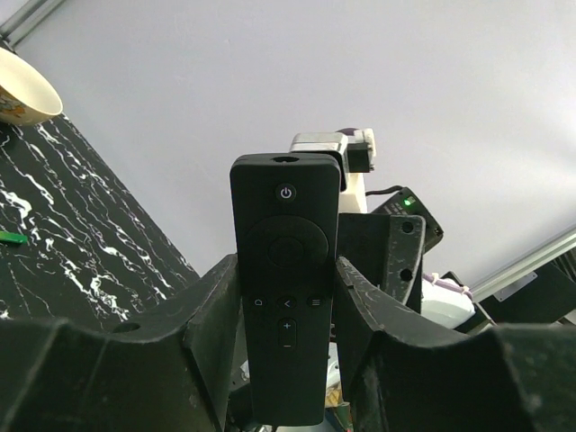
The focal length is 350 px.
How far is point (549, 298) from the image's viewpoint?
860mm

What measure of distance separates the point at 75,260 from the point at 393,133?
2.075 feet

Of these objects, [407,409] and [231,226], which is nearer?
[407,409]

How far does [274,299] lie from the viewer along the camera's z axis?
148mm

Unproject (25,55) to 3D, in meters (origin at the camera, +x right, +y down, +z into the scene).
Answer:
(-0.533, -0.332, 0.703)

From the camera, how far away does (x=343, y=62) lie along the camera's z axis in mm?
715

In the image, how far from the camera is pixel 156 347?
0.059 meters

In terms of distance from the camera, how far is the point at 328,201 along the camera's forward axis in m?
0.131

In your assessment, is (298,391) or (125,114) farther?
(125,114)

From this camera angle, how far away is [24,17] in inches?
26.63

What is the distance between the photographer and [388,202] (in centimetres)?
33.1

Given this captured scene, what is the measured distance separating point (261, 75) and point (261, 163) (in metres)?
0.660

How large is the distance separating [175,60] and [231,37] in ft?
0.405

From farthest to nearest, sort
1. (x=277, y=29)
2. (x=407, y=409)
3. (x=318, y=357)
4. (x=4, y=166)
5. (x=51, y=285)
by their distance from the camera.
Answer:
(x=277, y=29), (x=4, y=166), (x=51, y=285), (x=318, y=357), (x=407, y=409)

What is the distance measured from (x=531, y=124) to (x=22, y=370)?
0.924 meters

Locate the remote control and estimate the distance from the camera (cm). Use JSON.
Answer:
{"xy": [287, 226], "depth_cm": 13.3}

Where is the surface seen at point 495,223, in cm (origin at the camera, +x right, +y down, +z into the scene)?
(47.9, 1.0, 80.8)

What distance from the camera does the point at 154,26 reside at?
0.694 meters
